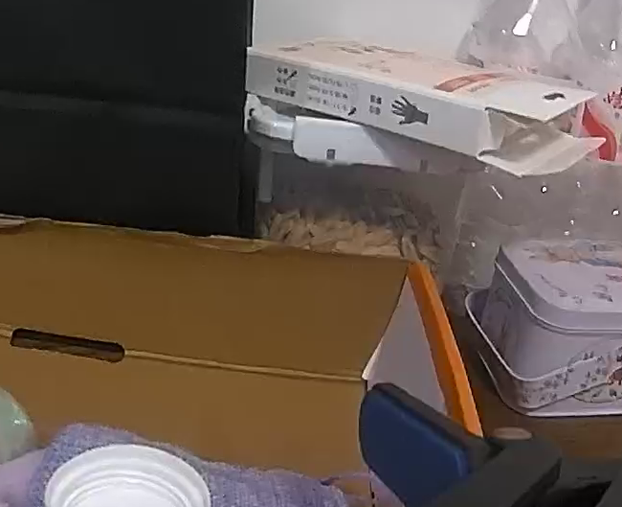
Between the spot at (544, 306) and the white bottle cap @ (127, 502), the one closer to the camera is the white bottle cap @ (127, 502).
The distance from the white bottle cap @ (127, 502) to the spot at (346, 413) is 176 mm.
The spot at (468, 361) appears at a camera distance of 381 mm.
